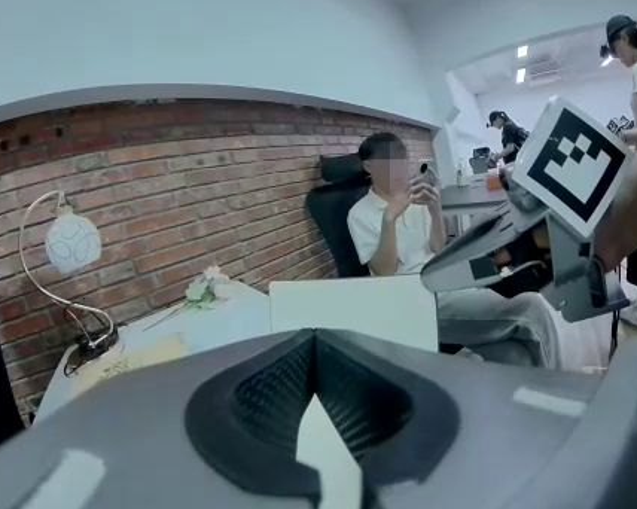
which nearer pixel 349,73 or pixel 259,84 - pixel 259,84
closer: pixel 363,398 or pixel 183,54 - pixel 363,398
farther item, pixel 264,18 vs pixel 488,203 - pixel 488,203
